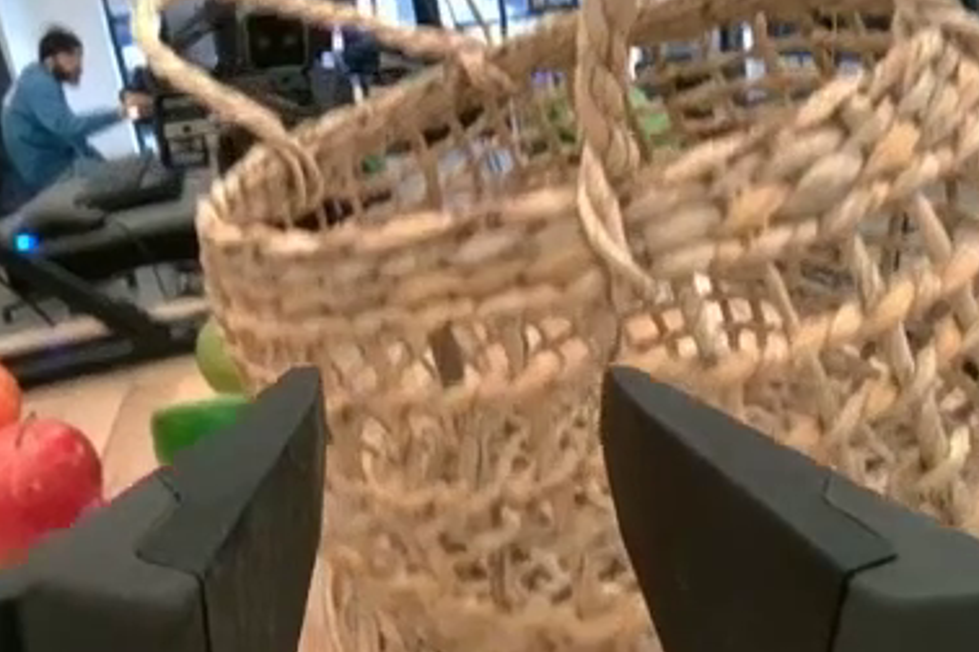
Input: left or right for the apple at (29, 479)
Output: left
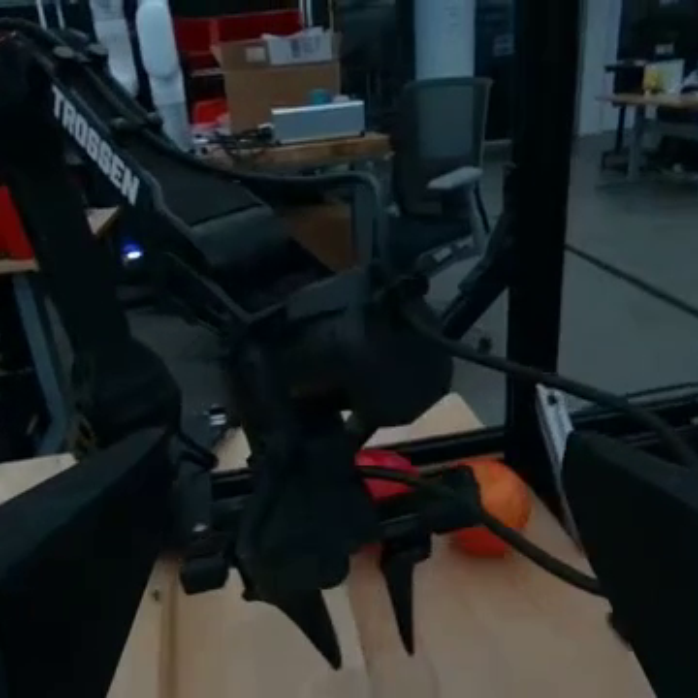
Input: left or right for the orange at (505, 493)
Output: right
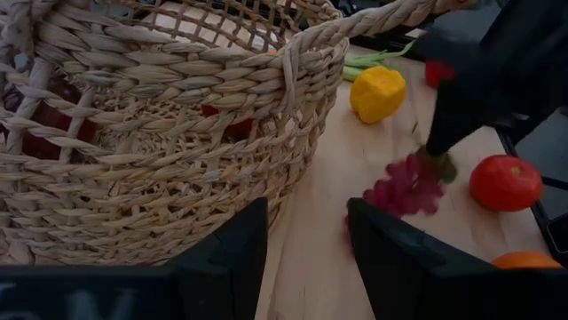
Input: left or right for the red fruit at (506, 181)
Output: right
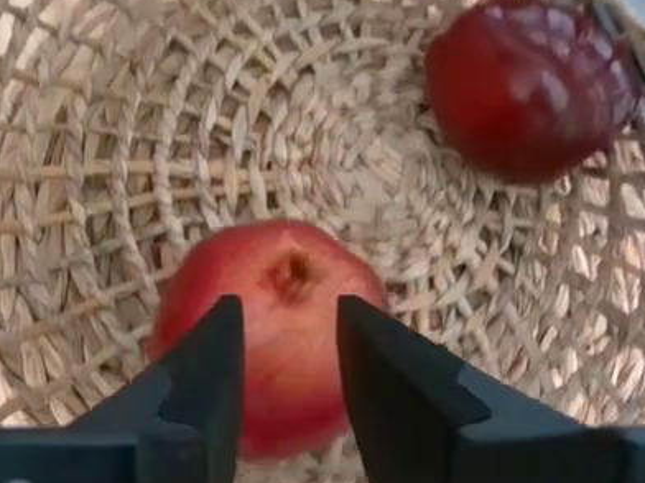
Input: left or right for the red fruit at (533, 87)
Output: right
